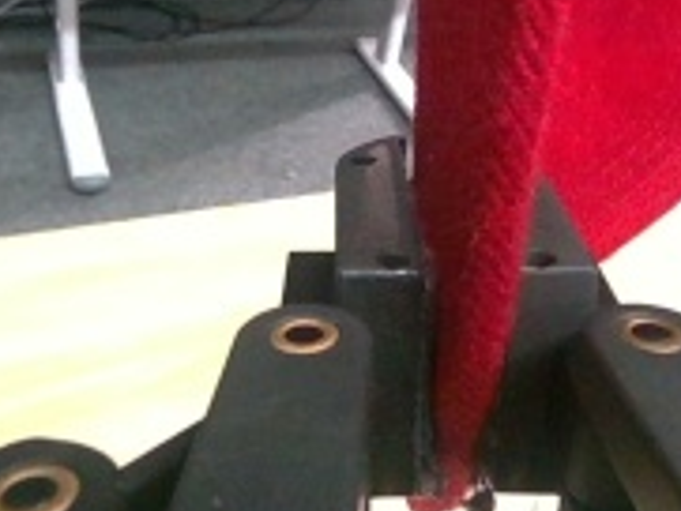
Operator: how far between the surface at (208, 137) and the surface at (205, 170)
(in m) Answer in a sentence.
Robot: Measured point to point, the surface at (208, 137) and the surface at (205, 170) are 0.12 m apart.
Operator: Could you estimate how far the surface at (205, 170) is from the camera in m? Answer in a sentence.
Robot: The range from the camera to the surface at (205, 170) is 1.54 m.
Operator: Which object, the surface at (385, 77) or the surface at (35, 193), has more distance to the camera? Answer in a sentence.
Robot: In this photo, of the surface at (385, 77) and the surface at (35, 193), the more distant one is the surface at (385, 77).
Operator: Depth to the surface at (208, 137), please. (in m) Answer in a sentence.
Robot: The surface at (208, 137) lies at roughly 1.63 m from the camera.
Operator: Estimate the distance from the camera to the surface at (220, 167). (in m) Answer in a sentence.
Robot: The distance between the lens and the surface at (220, 167) is 1.55 m.
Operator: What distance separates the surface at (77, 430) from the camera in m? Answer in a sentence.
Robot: The camera sees the surface at (77, 430) at a depth of 0.38 m.
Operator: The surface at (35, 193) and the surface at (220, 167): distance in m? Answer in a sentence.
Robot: Between the surface at (35, 193) and the surface at (220, 167), the distance is 0.33 m.
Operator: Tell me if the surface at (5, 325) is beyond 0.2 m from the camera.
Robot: Yes.
